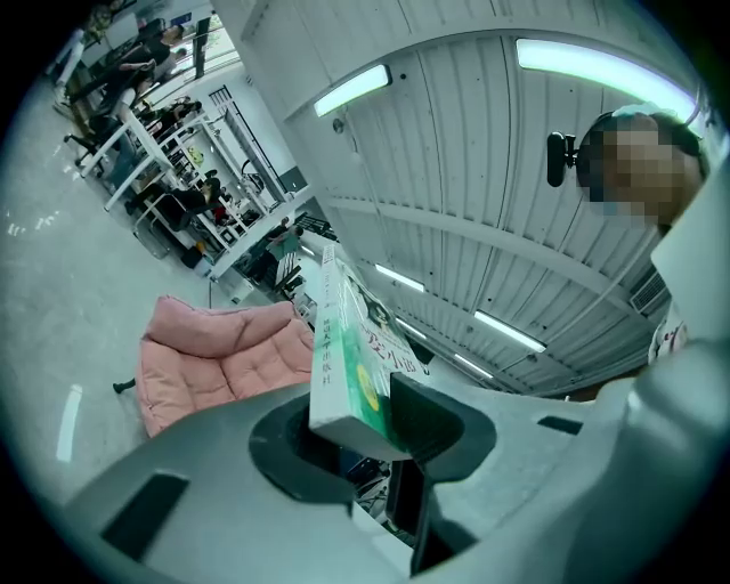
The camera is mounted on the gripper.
The additional distance from the camera to pixel (454, 324), beyond pixel (218, 293), is 6.3 ft.
Pixel (381, 171) appears at a camera distance of 7.4 ft.
The photo places pixel (512, 237) at a depth of 5.1 ft.
